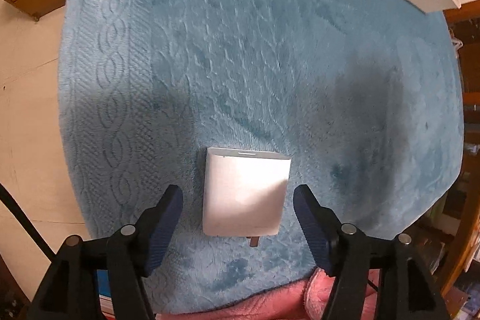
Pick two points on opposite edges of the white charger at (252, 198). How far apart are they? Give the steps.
True span ≈ 4.9 cm
Endpoints: (203, 194), (284, 201)
Span in pixels = √((284 − 203)² + (201 − 194)²) = 81 px
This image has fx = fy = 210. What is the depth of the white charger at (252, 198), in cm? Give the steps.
Distance from the camera = focal length × true span / span in pixels = 210 × 4.9 / 81 = 12.7 cm
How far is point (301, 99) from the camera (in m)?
0.160
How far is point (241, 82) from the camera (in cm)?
14.9
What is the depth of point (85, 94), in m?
0.126
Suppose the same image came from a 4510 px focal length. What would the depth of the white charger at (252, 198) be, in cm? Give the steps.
Distance from the camera = focal length × true span / span in pixels = 4510 × 4.9 / 81 = 272.8 cm
